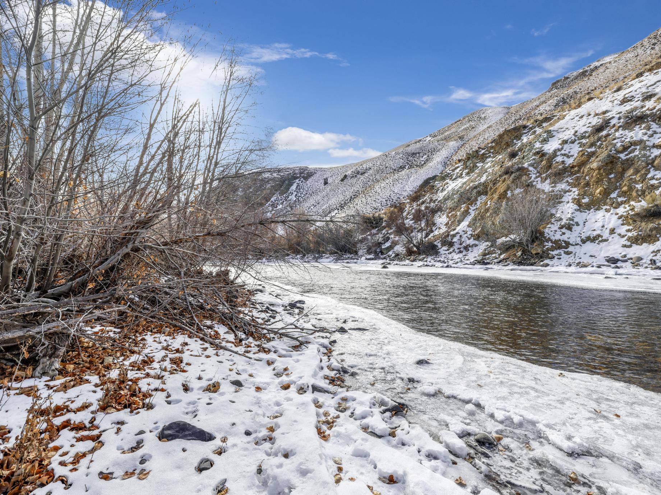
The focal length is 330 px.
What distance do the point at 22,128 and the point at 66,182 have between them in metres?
0.72

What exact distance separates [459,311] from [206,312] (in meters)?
6.29

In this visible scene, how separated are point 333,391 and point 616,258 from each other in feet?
63.1

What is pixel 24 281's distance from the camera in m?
4.09

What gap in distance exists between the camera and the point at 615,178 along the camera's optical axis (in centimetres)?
2016

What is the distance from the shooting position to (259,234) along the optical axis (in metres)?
5.13

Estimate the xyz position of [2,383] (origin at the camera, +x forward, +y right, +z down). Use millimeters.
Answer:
(2864, -2848, 1186)

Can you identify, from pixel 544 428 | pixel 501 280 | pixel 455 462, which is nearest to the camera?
pixel 455 462

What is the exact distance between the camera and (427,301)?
10088mm

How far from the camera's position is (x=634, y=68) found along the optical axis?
31.1 m

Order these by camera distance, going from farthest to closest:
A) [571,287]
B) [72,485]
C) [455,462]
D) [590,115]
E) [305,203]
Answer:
[305,203] → [590,115] → [571,287] → [455,462] → [72,485]

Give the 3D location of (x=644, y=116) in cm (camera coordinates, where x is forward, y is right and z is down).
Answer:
(2156, 2094, -877)

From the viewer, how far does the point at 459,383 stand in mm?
4234

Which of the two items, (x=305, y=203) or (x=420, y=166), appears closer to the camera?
(x=420, y=166)

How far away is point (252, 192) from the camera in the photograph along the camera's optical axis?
22.3 feet

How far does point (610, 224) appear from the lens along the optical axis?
1856 centimetres

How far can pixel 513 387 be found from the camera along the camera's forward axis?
4.11 metres

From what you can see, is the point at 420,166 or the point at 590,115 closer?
the point at 590,115

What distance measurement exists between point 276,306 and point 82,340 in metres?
4.92

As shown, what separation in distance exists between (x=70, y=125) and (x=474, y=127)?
253 ft

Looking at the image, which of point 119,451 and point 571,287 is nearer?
point 119,451

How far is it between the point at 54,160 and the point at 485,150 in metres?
37.6

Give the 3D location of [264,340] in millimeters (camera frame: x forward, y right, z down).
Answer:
(5421, -1099, 1550)
